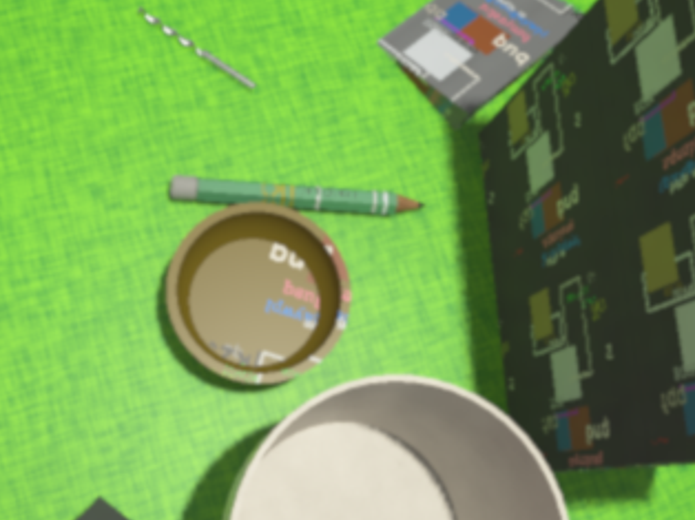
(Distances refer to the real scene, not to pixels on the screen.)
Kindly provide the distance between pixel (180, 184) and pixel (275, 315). 6.8cm.
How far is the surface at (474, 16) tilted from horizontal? 18 deg.
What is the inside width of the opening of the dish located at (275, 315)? 6.7cm.
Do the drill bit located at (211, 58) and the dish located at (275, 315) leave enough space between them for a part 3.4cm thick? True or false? True.
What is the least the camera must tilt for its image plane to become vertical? 70 deg.
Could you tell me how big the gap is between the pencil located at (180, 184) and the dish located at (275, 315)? 1.0cm.
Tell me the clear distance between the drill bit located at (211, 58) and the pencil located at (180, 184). 4.5cm.
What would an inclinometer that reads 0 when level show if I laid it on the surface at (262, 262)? 0 deg.
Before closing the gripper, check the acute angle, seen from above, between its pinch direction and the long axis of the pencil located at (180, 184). 1 deg.
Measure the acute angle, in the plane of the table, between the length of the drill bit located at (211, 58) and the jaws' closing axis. 33 deg.
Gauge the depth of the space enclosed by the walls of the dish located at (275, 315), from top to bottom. 1.9cm.
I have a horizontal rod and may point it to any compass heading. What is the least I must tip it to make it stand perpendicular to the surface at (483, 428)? 1 deg.
